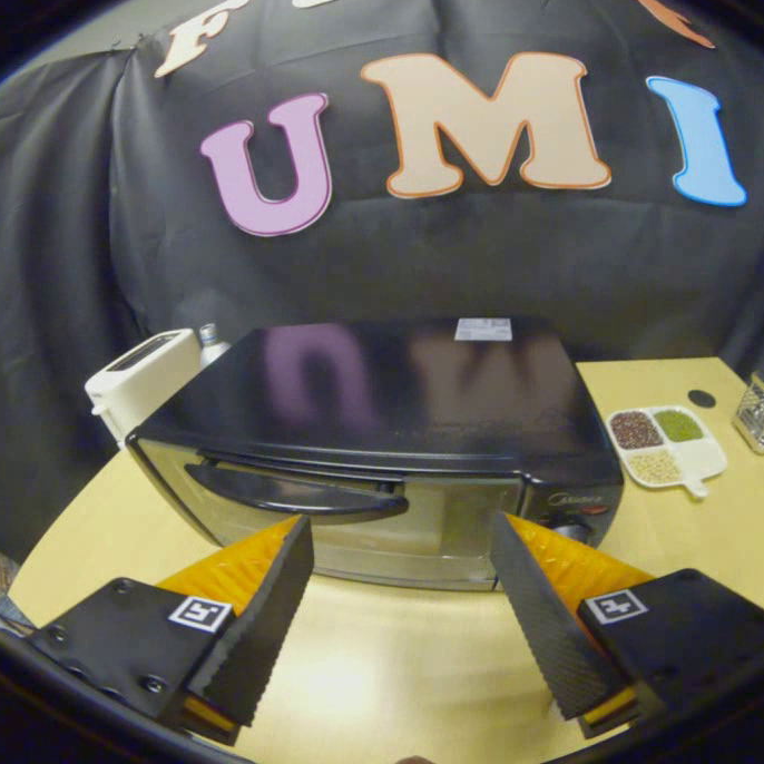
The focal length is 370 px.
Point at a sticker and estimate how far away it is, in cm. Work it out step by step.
Pixel: (483, 329)
Edges: (456, 329), (511, 329)
Size in the image = 511 - 456 = 55 px
Actual size ≈ 5.1 cm
Distance from the camera = focal length × actual size / size in the image = 370 × 5.1 / 55 = 34.3 cm
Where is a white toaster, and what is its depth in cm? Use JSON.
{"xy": [141, 380], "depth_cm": 42.3}
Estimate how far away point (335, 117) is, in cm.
44.7
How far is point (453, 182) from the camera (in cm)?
49.6
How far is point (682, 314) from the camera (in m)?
0.521
